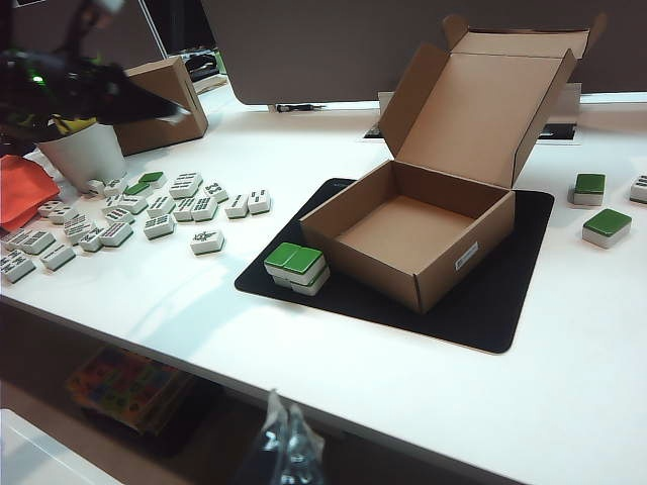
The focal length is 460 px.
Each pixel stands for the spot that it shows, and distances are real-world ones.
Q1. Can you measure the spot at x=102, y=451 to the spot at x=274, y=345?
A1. approximately 111.2 centimetres

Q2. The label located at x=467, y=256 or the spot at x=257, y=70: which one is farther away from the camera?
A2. the spot at x=257, y=70

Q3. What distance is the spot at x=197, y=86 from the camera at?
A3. approximately 149.3 centimetres

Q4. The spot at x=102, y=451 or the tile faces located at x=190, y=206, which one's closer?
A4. the tile faces located at x=190, y=206

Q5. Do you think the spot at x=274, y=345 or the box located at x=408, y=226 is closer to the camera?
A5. the spot at x=274, y=345

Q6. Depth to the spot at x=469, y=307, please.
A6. approximately 50.5 centimetres

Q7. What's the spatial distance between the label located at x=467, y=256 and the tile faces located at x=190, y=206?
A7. approximately 49.4 centimetres

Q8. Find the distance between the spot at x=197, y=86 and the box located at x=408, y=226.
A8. approximately 111.5 centimetres

